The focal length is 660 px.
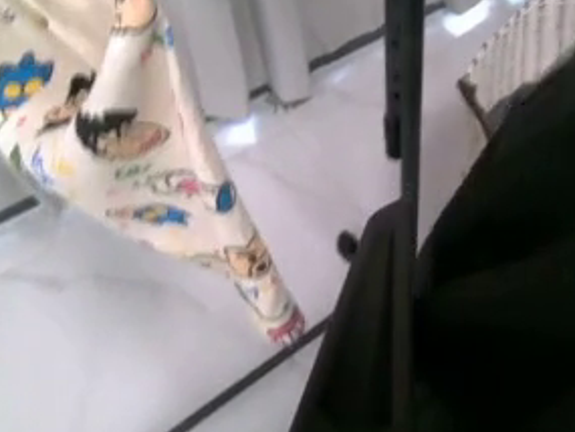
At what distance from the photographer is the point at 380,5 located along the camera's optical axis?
1.52 m

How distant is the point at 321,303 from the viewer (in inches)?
47.49

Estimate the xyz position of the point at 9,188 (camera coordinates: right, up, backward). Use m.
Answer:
(-0.532, 0.050, -1.370)

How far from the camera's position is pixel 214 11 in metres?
1.27

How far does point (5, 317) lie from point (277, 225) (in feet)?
1.71

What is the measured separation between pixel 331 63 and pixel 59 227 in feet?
2.26

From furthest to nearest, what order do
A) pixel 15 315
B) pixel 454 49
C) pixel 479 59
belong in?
1. pixel 454 49
2. pixel 15 315
3. pixel 479 59

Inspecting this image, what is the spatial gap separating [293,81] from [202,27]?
23.7cm

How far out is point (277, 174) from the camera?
4.578 feet

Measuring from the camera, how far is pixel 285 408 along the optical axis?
3.605ft

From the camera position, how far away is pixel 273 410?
43.16 inches

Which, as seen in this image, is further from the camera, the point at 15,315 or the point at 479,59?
the point at 15,315

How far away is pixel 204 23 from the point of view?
129.5 centimetres

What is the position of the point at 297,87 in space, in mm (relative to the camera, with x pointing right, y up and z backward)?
(29, 280, -1464)

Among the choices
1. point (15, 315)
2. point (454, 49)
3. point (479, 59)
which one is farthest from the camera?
point (454, 49)

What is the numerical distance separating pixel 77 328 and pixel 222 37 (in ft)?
2.00

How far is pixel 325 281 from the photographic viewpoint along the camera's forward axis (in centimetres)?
123.0

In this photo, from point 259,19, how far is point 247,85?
0.17 metres

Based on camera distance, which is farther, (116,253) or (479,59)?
(116,253)

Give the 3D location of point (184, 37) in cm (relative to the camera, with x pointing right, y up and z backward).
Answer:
(-19.3, 34.7, -133.5)

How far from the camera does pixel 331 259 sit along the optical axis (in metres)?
1.26

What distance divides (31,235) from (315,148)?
59.2 centimetres
